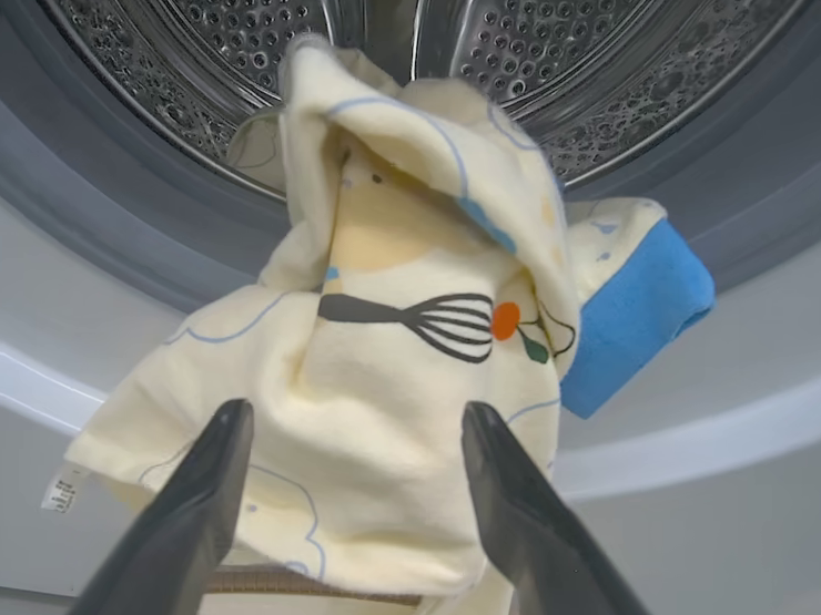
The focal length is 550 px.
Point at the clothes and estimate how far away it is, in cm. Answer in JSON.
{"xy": [381, 430], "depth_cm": 14.7}
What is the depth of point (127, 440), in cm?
18.1
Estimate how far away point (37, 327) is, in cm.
20.3
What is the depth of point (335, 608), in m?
0.315
